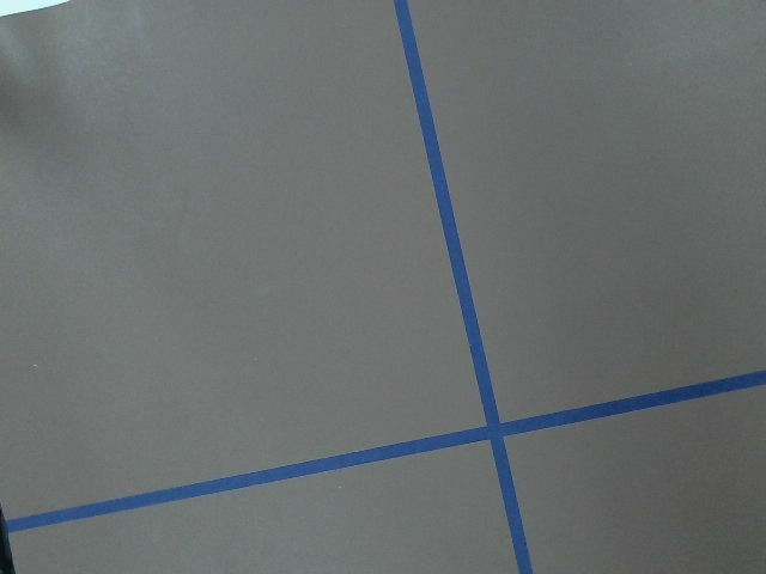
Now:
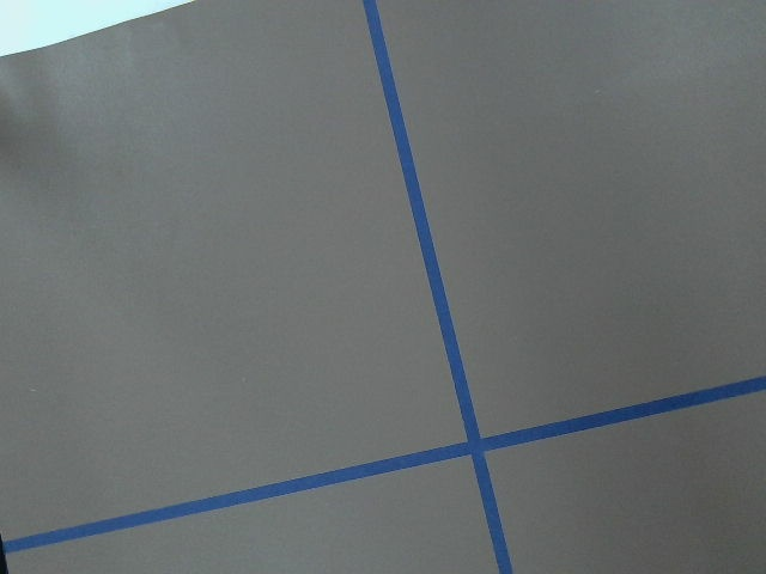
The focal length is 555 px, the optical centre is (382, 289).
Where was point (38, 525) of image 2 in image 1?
[41, 505]
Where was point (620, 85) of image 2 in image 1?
[654, 59]
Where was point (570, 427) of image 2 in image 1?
[592, 413]
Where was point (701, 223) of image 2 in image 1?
[734, 205]
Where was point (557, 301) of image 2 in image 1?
[582, 284]
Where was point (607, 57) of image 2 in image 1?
[642, 30]
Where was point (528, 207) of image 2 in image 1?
[555, 185]
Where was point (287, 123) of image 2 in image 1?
[305, 92]
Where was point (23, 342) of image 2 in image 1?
[26, 316]
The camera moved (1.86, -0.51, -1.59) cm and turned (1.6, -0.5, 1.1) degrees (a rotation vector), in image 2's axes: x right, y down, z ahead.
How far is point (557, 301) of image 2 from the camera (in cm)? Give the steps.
Same point in image 1: (582, 284)
Lens distortion: small
Without the rotation = (582, 284) rotated by (-1.6, 0.5, -1.1) degrees = (588, 296)
Shift in x = 588 - 557 = 31 px
Pixels from centre = 588 - 382 = 206 px
Depth = (focal length * move right - pixels from centre * move ahead) / shift = (555 * 1.86 - 206 * (-1.59)) / 31 = (1032.3 - (-327.54)) / 31 = 1359.84 / 31 = 43.9 cm
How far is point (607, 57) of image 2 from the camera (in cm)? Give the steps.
Same point in image 1: (642, 30)
Lens distortion: small
Without the rotation = (642, 30) rotated by (-1.6, 0.5, -1.1) degrees = (640, 43)
Shift in x = 640 - 607 = 33 px
Pixels from centre = 640 - 382 = 258 px
Depth = (focal length * move right - pixels from centre * move ahead) / shift = (555 * 1.86 - 258 * (-1.59)) / 33 = (1032.3 - (-410.22)) / 33 = 1442.52 / 33 = 43.7 cm
